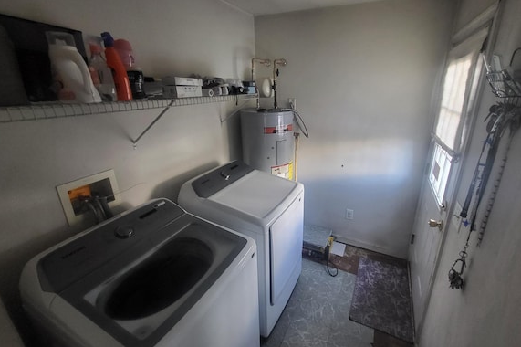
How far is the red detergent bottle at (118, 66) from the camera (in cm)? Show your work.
Opposite edges: (105, 31), (127, 101)
Real size ≈ 32.3 cm
Size in pixels = √((127 - 105)² + (101 - 31)²) = 73 px
Focal length ≈ 210 px
Distance = focal length × real size / size in pixels = 210 × 32.3 / 73 = 92.9 cm
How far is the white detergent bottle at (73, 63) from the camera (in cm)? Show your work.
Opposite edges: (52, 31), (82, 103)
Real size ≈ 28.3 cm
Size in pixels = √((82 - 52)² + (103 - 31)²) = 78 px
Distance = focal length × real size / size in pixels = 210 × 28.3 / 78 = 76.2 cm
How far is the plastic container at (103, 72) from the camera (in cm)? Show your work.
Opposite edges: (90, 35), (110, 100)
Real size ≈ 30.4 cm
Size in pixels = √((110 - 90)² + (100 - 35)²) = 68 px
Distance = focal length × real size / size in pixels = 210 × 30.4 / 68 = 93.9 cm
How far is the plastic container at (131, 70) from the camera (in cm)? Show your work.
Opposite edges: (120, 38), (142, 98)
Real size ≈ 34.3 cm
Size in pixels = √((142 - 120)² + (98 - 38)²) = 64 px
Distance = focal length × real size / size in pixels = 210 × 34.3 / 64 = 112.5 cm
